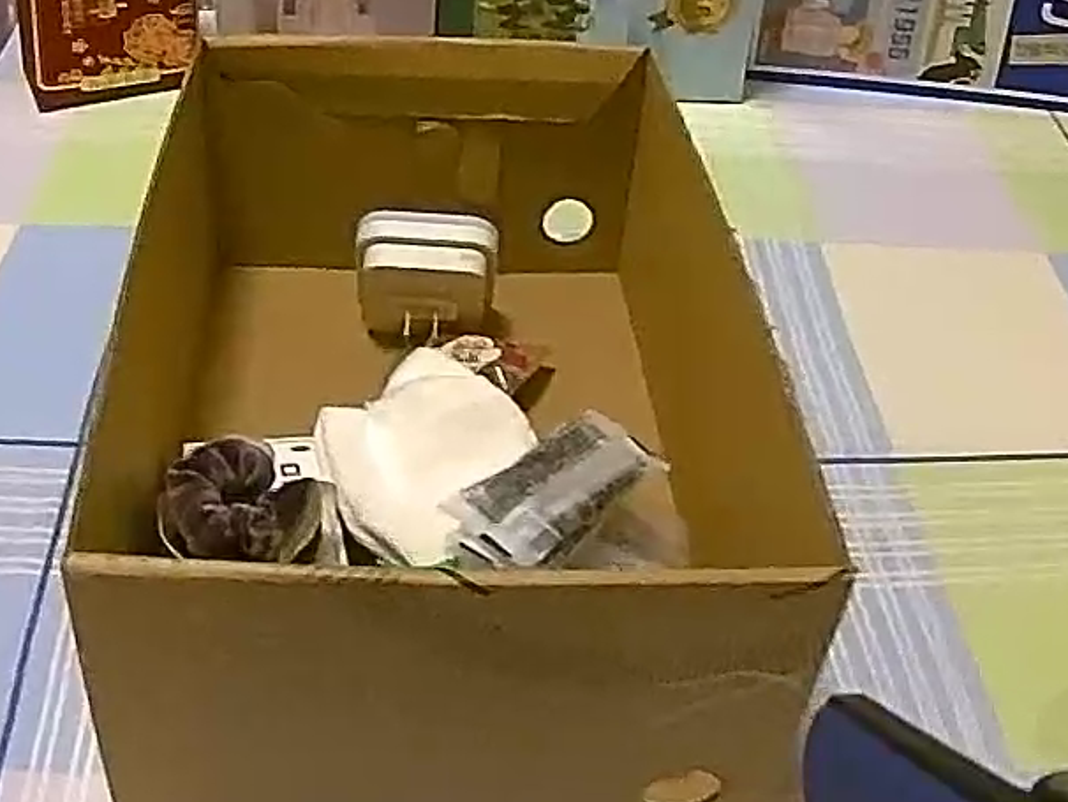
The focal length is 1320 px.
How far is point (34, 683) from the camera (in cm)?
46.0
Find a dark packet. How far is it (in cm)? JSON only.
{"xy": [550, 482], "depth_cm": 46.6}
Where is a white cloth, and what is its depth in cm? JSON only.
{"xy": [422, 438], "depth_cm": 50.2}
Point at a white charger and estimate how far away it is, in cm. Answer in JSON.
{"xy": [422, 275], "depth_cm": 58.4}
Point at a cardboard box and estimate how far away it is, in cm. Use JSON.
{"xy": [446, 705], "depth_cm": 36.1}
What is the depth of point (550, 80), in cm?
59.1
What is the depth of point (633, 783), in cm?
38.6
